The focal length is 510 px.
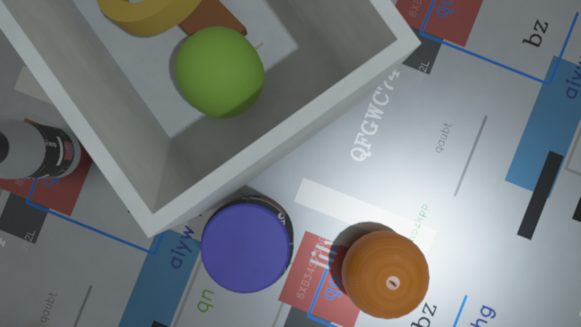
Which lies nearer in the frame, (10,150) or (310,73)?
(10,150)

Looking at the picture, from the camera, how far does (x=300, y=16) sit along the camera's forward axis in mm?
513

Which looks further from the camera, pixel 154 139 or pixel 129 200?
pixel 154 139

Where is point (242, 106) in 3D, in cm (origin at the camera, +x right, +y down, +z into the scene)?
(-4.3, -5.0, 44.9)

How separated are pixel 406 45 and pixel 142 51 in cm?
31.5

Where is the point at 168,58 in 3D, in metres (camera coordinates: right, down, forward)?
(-0.126, -0.108, 0.522)

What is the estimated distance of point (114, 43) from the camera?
1.714 feet

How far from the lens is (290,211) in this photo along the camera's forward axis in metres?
0.522

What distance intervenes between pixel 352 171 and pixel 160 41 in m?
0.238

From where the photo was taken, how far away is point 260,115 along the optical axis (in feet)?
1.707

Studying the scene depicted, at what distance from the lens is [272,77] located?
52.1 centimetres

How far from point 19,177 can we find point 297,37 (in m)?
0.293

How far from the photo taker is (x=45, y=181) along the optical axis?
524 millimetres

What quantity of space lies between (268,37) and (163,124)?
5.53 inches

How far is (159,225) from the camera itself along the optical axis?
0.302 metres

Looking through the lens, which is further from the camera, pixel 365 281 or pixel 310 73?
pixel 310 73

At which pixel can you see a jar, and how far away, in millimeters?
(248, 244), 422 millimeters

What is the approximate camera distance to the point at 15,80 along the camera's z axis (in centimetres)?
52.6
